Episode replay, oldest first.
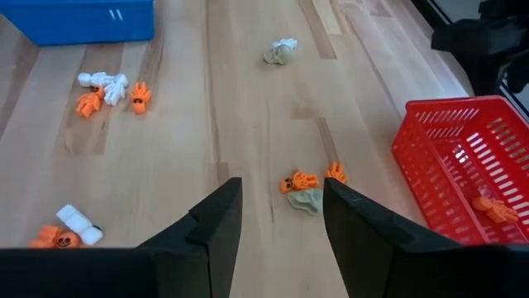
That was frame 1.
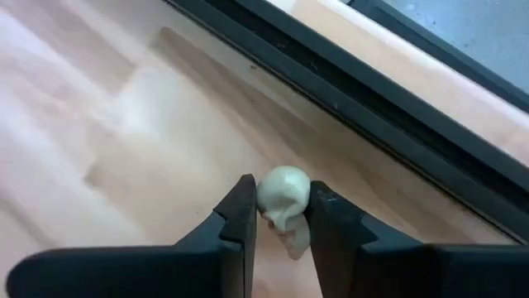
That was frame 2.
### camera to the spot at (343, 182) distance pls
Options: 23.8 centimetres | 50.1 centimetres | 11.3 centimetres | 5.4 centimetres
11.3 centimetres

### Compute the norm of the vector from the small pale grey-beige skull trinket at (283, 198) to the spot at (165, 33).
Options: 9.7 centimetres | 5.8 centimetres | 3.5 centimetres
9.7 centimetres

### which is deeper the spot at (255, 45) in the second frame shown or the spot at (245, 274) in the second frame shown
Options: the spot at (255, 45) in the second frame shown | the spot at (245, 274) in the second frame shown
the spot at (255, 45) in the second frame shown

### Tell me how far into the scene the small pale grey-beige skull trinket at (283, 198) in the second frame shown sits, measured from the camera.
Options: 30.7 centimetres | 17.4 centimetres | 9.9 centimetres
9.9 centimetres

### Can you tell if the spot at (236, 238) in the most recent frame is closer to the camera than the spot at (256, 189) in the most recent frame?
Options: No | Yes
Yes

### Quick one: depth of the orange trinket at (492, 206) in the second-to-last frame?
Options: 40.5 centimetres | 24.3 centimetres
24.3 centimetres

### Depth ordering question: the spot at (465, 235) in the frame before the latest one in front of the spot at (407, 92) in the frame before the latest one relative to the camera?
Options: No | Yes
Yes

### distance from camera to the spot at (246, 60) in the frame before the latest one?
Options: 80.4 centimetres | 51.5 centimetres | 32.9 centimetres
32.9 centimetres

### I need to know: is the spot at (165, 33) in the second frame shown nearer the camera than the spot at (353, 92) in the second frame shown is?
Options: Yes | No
No

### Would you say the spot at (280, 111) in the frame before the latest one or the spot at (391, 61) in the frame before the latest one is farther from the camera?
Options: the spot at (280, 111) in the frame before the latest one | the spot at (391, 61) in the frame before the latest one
the spot at (391, 61) in the frame before the latest one

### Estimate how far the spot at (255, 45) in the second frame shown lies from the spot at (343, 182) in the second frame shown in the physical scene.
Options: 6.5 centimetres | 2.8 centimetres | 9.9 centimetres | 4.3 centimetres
6.5 centimetres

